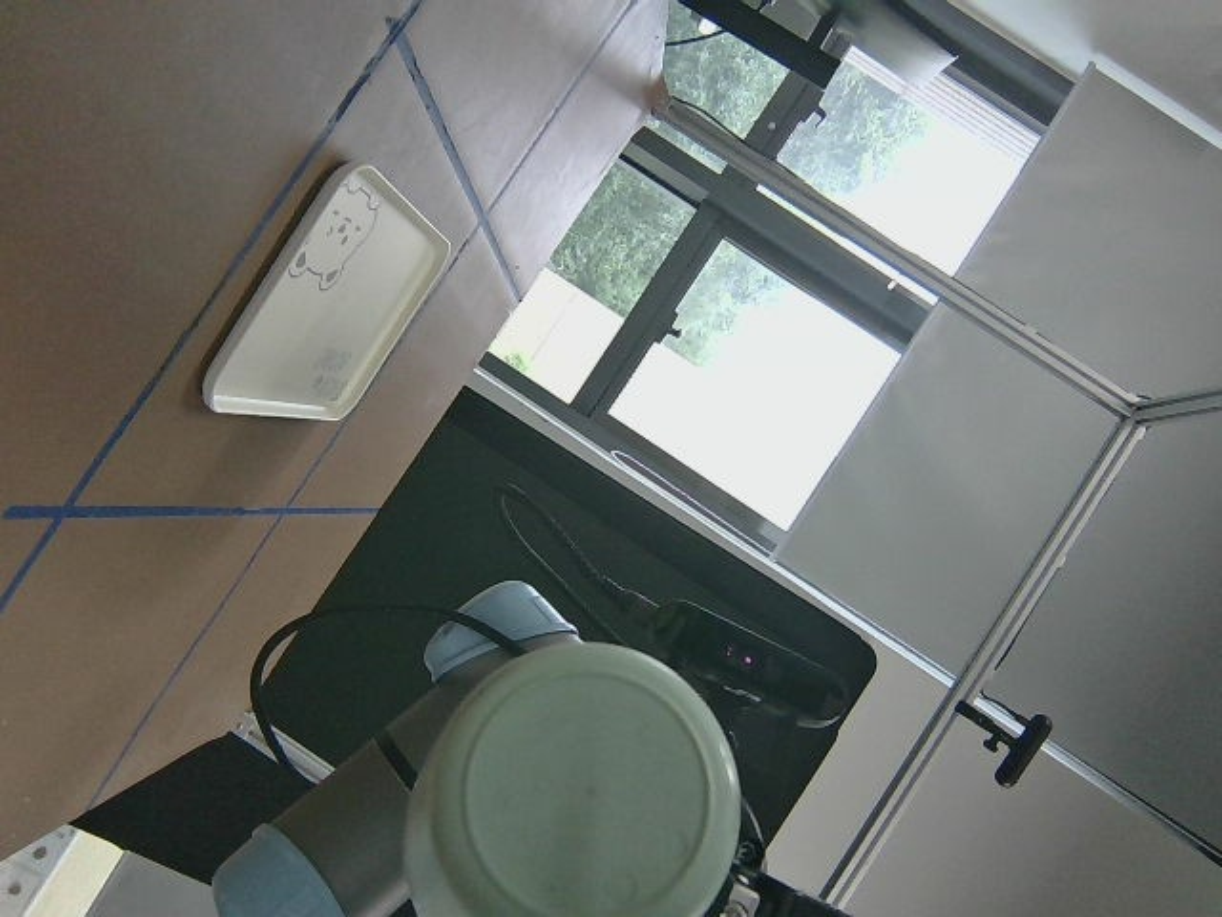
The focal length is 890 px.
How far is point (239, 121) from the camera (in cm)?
51.6
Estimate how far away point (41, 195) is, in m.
0.417
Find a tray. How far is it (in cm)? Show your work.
Position in the image: (358, 266)
Edges: (263, 415), (402, 197)
Apparent span = √((402 − 263)² + (415 − 197)²) = 259 px
Actual span ≈ 22.3 cm
Distance from the camera = focal length × actual span ÷ apparent span = 890 × 22.3 ÷ 259 = 76.6 cm
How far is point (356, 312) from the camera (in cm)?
83.7
